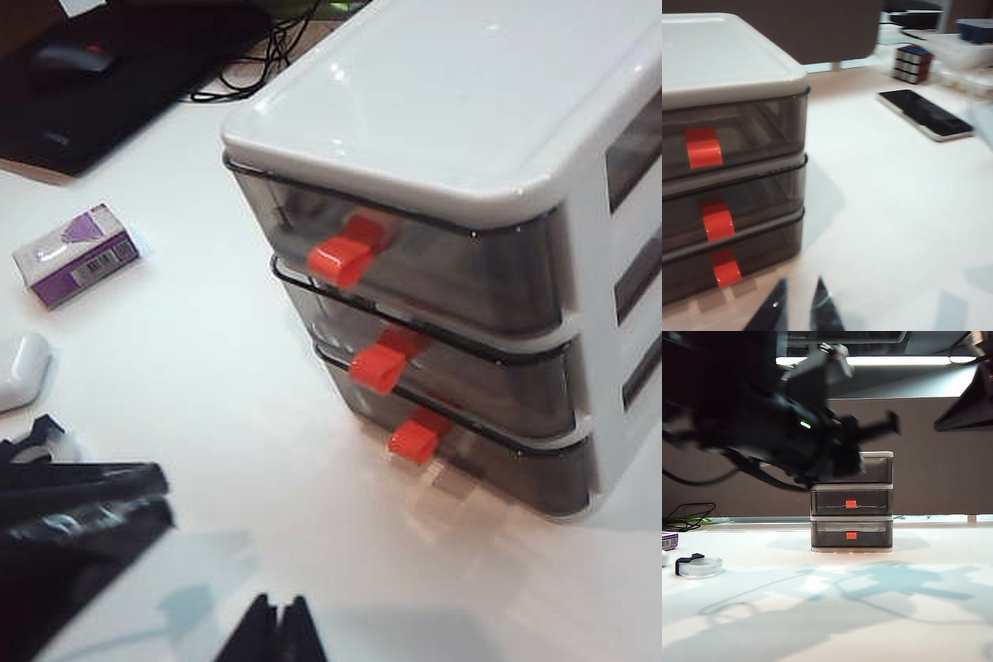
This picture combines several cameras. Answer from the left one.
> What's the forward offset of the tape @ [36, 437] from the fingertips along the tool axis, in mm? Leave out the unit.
240
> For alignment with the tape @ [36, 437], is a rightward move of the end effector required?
no
